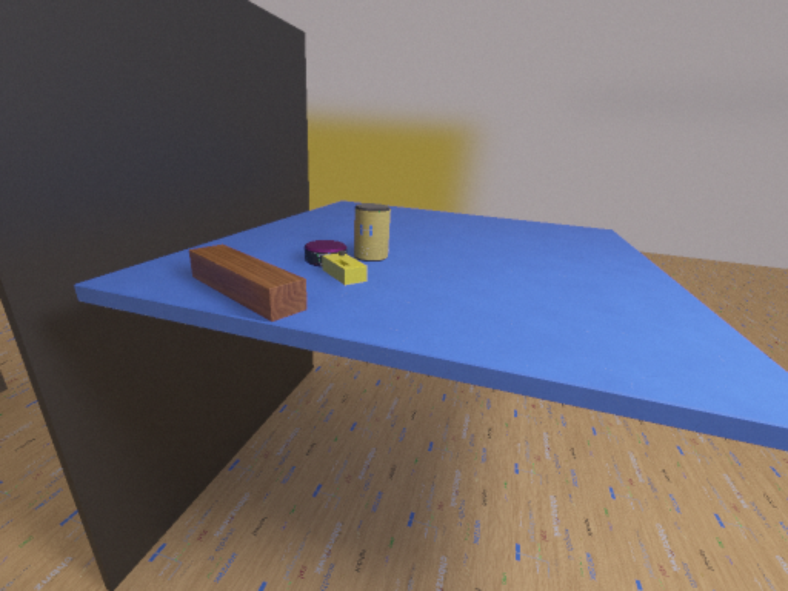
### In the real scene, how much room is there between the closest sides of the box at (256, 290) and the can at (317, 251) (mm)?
133

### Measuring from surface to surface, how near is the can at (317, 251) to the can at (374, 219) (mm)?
21

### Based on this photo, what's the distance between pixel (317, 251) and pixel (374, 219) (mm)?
130

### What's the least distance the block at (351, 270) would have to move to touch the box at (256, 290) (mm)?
110

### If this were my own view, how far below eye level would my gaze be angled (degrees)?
22

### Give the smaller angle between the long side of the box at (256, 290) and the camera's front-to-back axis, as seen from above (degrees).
51

